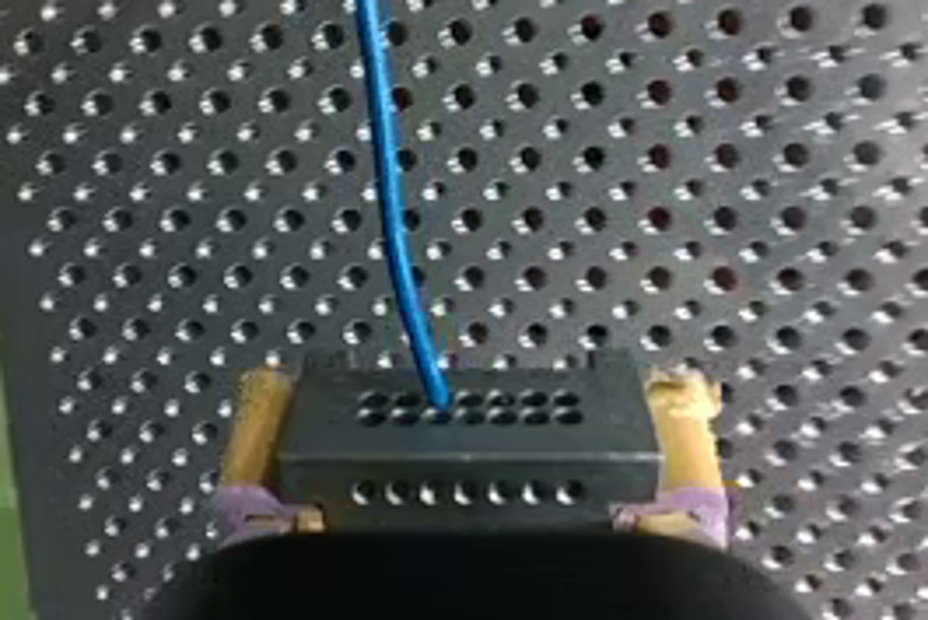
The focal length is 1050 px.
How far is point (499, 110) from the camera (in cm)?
32.7
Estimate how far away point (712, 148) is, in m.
0.32
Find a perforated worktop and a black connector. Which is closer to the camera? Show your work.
Perforated worktop: at (849, 159), depth ≈ 31.7 cm
Black connector: at (467, 467), depth ≈ 11.6 cm
Compare the depths: 11.6 < 31.7
Closer to the camera: black connector
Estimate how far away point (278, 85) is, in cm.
33.5
